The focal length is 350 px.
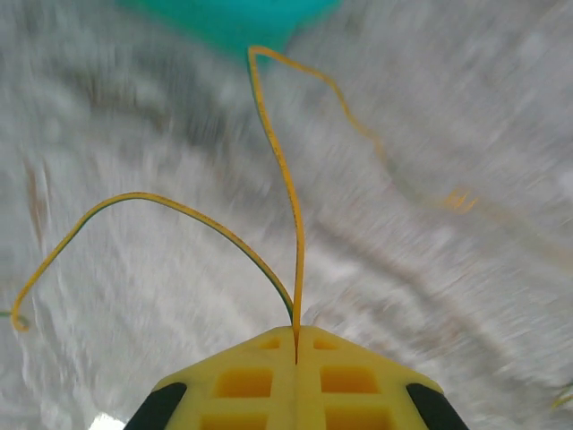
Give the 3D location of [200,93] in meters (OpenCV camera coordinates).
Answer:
(-0.062, -0.083, 0.239)

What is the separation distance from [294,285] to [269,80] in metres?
0.142

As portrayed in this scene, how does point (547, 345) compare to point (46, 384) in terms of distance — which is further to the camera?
point (547, 345)

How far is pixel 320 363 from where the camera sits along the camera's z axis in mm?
71

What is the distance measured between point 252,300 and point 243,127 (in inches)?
4.50

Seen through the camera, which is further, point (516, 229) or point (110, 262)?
point (516, 229)

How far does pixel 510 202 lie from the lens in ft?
0.821

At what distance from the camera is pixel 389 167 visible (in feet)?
0.802

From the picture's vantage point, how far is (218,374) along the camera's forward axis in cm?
6.8

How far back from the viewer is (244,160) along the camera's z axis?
0.769ft

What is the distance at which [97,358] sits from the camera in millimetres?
205

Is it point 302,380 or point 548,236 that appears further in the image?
point 548,236

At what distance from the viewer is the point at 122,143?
8.96 inches

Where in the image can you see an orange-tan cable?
(284,169)

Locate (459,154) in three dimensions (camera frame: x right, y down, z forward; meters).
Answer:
(0.122, -0.044, 0.252)

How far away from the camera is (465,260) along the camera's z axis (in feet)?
0.785

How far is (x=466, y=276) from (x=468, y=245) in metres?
0.021

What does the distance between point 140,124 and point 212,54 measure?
2.76 inches
